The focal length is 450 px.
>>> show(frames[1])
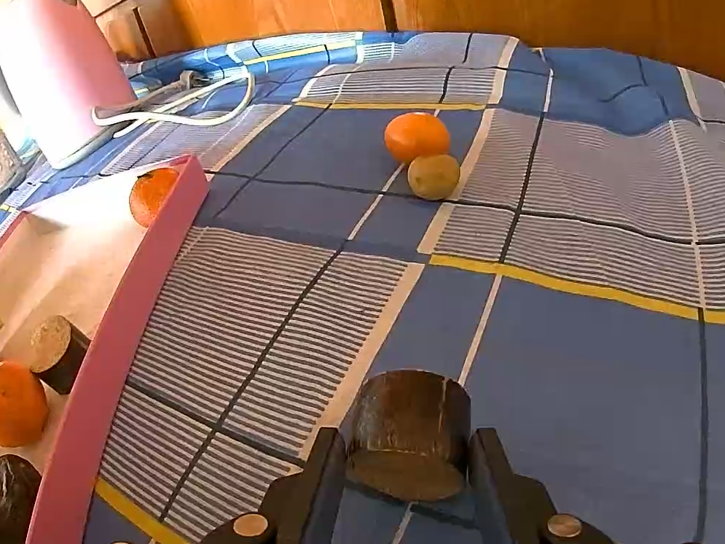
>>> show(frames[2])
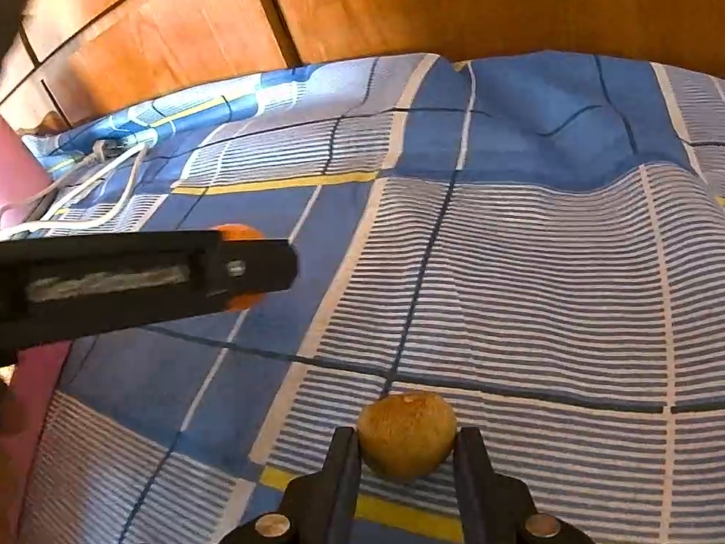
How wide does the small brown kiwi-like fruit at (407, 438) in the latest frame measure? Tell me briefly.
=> Best guess: 2.5 centimetres.
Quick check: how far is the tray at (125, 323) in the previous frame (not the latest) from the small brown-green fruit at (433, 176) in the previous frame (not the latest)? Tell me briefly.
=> About 16.8 centimetres.
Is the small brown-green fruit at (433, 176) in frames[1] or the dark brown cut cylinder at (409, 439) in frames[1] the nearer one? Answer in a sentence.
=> The dark brown cut cylinder is the nearer one.
